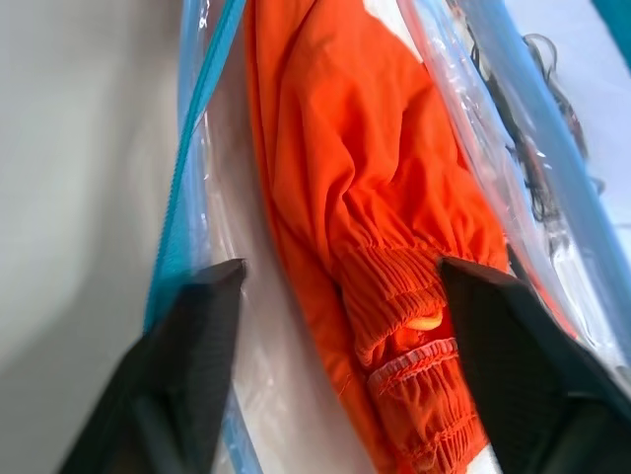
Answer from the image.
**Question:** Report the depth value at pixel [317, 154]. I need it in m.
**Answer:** 0.115

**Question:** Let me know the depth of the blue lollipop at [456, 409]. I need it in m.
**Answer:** not visible

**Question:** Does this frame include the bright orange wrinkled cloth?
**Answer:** yes

